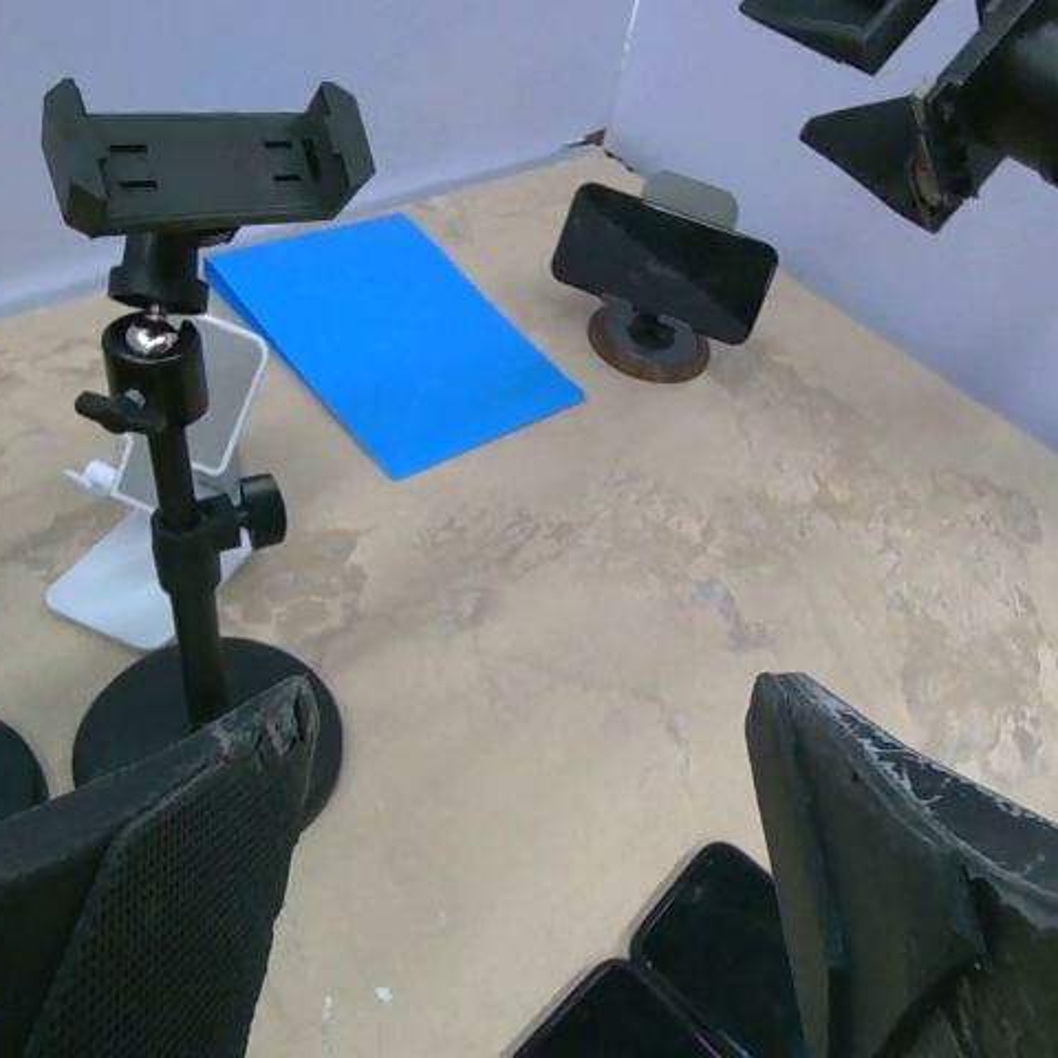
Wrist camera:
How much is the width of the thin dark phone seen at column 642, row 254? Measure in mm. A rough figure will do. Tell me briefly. 66 mm, roughly.
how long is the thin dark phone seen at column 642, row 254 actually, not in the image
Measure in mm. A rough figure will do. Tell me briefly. I make the thin dark phone seen at column 642, row 254 about 144 mm.
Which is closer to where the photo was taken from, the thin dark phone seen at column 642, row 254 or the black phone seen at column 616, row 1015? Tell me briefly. The black phone is closer to the camera.
